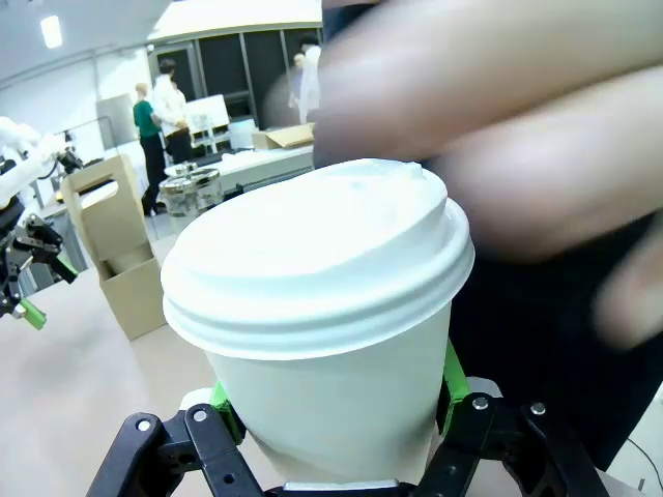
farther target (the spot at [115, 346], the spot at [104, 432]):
The spot at [115, 346]
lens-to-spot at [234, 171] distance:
58 inches
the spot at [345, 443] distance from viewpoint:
4 inches
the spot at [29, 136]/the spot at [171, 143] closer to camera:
The spot at [29, 136]
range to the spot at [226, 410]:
4 inches
